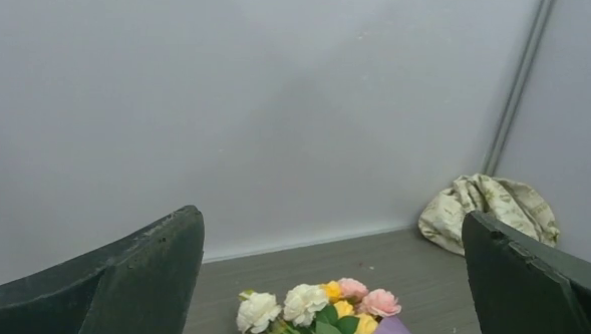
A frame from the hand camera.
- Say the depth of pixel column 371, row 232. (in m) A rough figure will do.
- It's 1.04 m away.
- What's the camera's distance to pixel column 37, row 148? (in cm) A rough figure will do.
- Somewhere near 70 cm.
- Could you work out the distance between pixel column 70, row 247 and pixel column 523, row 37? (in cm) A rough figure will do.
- 103 cm or so.
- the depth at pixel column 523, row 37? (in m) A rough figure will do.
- Around 0.96 m.
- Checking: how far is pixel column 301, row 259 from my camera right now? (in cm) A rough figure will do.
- 92 cm from the camera.
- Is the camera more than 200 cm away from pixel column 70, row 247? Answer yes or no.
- no
